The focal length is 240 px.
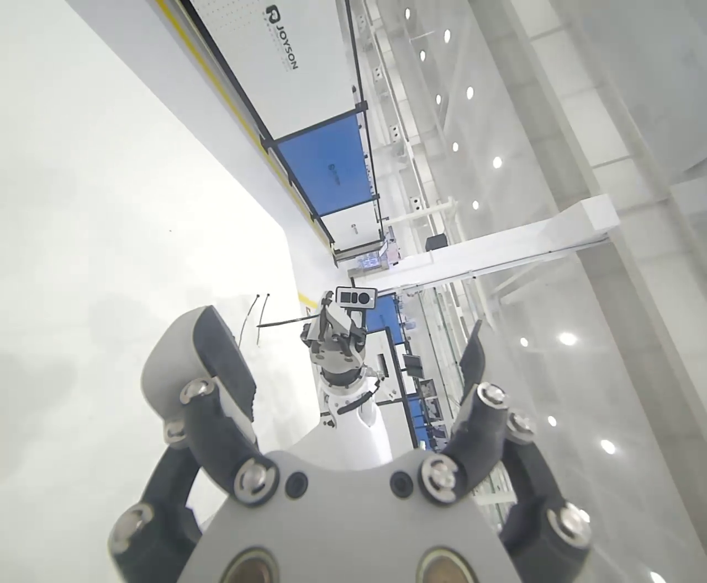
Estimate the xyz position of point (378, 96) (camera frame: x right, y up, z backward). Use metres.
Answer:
(0.631, 3.709, -4.574)

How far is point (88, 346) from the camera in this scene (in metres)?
0.218

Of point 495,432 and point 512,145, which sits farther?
point 512,145

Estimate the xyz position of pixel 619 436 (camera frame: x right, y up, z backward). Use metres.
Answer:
(3.129, -1.602, -2.795)

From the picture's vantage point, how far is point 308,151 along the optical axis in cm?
202.3

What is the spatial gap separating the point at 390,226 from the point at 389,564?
492.2 cm

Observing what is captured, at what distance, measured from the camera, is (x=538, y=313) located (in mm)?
3653

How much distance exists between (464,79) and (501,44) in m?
0.686

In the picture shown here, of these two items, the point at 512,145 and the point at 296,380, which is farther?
the point at 512,145

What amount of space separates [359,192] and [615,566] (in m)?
5.485

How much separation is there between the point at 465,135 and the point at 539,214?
6.727 ft

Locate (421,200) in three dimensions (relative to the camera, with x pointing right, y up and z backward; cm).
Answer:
(149.1, 183.1, -473.8)

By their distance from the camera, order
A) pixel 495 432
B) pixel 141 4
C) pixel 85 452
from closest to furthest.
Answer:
pixel 495 432, pixel 85 452, pixel 141 4

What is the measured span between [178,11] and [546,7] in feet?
13.385

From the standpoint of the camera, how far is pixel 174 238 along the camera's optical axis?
1.108ft

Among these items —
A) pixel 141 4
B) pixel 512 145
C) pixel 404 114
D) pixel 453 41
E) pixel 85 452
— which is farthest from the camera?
pixel 404 114

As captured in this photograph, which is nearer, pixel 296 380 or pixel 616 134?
pixel 296 380

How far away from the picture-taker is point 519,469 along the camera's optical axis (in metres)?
0.072

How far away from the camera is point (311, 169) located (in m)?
2.192

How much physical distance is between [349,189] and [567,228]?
2397mm

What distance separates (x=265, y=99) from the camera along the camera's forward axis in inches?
63.38

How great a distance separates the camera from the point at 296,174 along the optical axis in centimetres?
224.9

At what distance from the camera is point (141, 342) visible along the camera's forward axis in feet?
0.868
